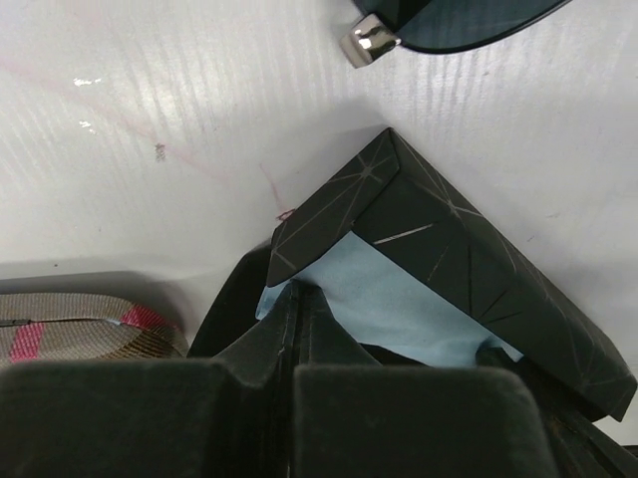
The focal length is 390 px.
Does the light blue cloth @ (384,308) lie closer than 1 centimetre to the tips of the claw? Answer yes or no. no
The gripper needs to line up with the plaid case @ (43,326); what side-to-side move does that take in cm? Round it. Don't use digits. nine centimetres to the left
